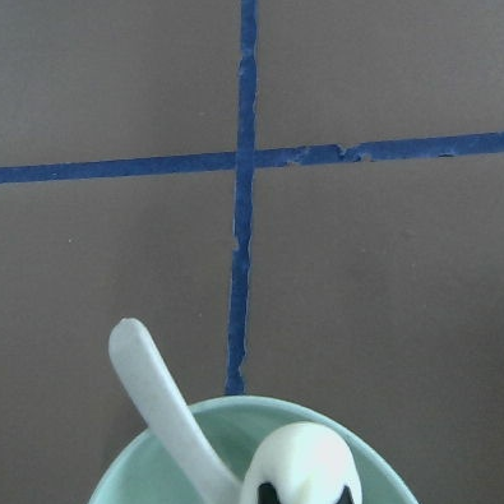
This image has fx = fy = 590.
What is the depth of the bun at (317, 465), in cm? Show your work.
Real size ≈ 3.3 cm
Edges: (250, 465), (355, 465)
Size in the image = 355 − 250 = 105 px
Depth = focal length × real size ÷ size in the image = 590 × 3.3 ÷ 105 = 18.5 cm
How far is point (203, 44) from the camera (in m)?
0.332
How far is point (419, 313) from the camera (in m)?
0.261
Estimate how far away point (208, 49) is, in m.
0.330
